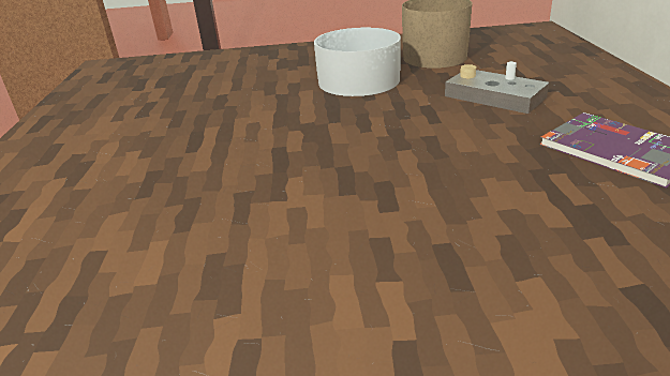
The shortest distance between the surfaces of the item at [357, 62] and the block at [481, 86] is 102 mm.
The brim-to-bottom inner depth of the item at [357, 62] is 79 mm.
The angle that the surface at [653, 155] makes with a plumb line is 90 deg.
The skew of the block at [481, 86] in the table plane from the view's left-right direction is 39 deg.
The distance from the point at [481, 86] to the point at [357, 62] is 219 mm.
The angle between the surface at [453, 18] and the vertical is 1 deg.
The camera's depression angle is 31 deg.
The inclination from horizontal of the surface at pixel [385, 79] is 88 deg.
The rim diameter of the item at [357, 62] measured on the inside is 156 mm.
